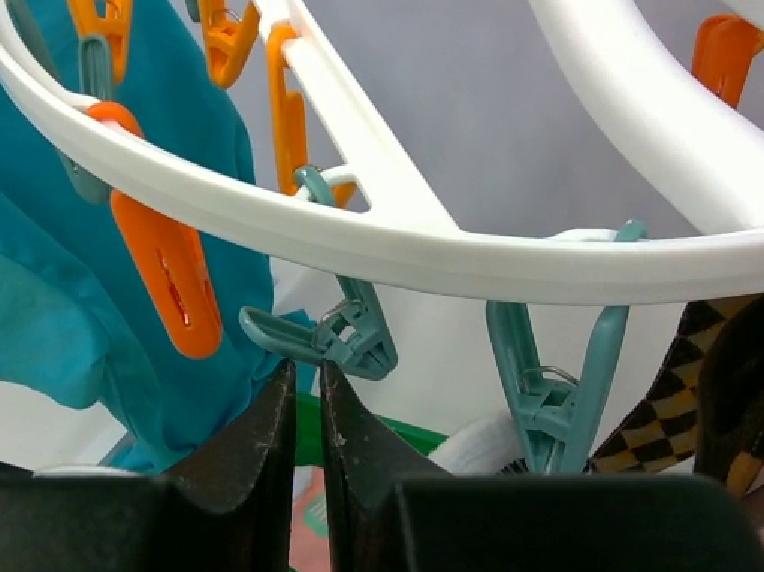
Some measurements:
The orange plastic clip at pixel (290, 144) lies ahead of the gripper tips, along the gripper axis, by 0.069 m.
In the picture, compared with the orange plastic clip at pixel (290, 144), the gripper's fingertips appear lower.
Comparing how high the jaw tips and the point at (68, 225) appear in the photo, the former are lower.
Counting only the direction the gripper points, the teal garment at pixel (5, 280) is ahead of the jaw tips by 0.150 m.
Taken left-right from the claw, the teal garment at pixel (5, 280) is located 0.179 m left.
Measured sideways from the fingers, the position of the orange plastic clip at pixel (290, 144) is 0.004 m left.
